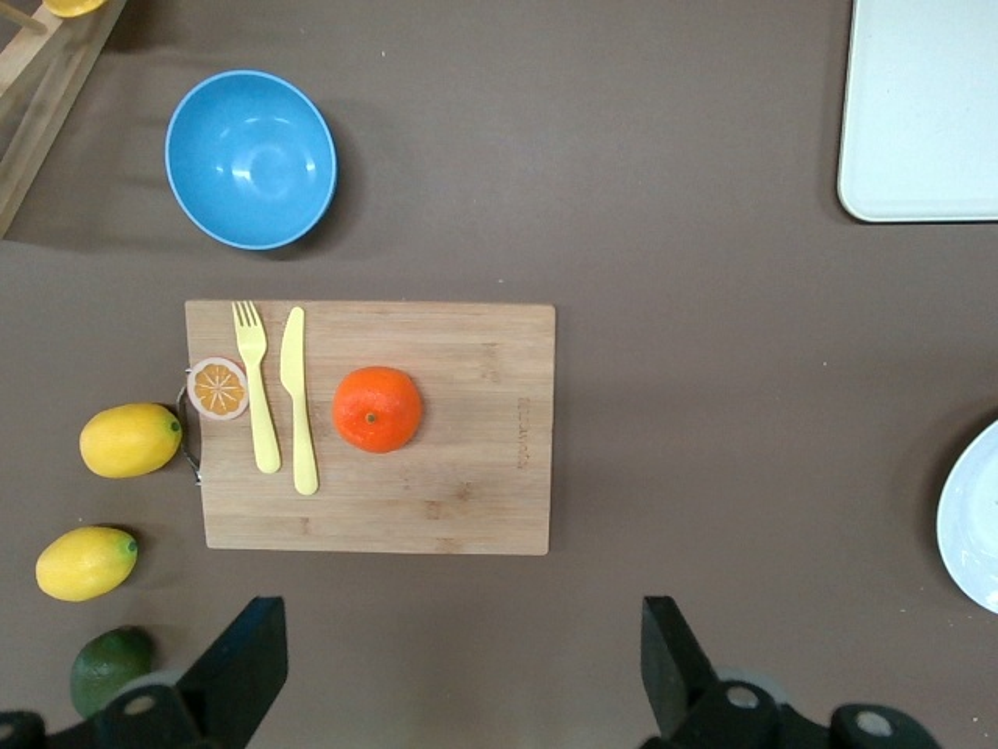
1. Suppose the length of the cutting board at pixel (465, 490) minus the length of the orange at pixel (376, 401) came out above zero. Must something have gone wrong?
no
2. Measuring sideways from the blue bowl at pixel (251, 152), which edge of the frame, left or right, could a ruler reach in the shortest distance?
left
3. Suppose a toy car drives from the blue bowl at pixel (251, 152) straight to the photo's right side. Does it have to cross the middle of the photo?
yes
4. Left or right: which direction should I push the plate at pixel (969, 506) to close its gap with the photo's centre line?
left
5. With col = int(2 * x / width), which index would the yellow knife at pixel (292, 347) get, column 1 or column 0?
column 0
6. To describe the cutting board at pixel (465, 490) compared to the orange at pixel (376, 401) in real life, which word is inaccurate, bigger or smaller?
smaller
